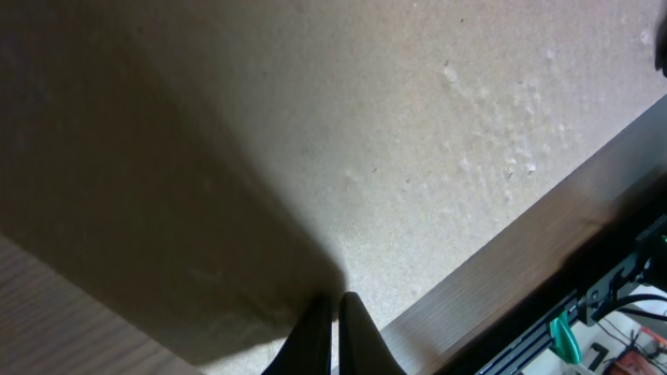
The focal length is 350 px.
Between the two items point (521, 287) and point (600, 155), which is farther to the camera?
point (521, 287)

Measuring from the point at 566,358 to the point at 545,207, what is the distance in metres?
0.18

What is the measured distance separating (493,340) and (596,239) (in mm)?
153

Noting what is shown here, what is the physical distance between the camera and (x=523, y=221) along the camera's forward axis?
292 millimetres

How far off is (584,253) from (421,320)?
207 mm

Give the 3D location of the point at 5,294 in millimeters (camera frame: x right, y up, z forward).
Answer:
(-145, -47, 152)

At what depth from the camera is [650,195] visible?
1.217ft

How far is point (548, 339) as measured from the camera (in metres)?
0.35

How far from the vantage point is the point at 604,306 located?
13.83 inches

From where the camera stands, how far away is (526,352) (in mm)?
345

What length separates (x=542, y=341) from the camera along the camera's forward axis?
0.35m

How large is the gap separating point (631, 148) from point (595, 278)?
127 mm

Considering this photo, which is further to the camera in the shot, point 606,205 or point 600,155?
point 606,205

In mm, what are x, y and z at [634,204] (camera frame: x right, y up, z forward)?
(316, -18, 363)

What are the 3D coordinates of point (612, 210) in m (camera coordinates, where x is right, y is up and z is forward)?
(0.282, -0.023, 0.350)

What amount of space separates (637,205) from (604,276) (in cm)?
9.9

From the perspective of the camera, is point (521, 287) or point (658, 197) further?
point (658, 197)

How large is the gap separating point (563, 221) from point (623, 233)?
100 mm

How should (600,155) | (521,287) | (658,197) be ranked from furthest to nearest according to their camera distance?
(658,197), (521,287), (600,155)

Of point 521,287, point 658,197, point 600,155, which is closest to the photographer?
point 600,155

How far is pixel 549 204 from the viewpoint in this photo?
29.9 centimetres

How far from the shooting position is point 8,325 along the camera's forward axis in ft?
0.52

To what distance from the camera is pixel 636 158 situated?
0.33m
